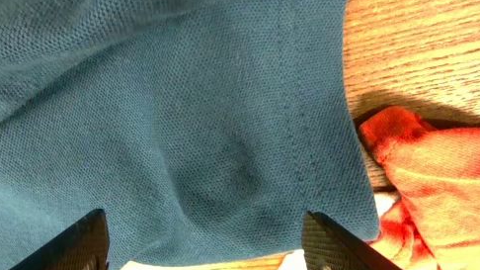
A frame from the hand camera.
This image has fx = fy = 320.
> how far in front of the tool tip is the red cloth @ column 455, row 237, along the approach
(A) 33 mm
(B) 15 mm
(B) 15 mm
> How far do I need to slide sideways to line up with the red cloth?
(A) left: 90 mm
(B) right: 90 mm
(B) right: 90 mm
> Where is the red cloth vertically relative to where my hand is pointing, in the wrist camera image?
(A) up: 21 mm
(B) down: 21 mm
(B) down: 21 mm
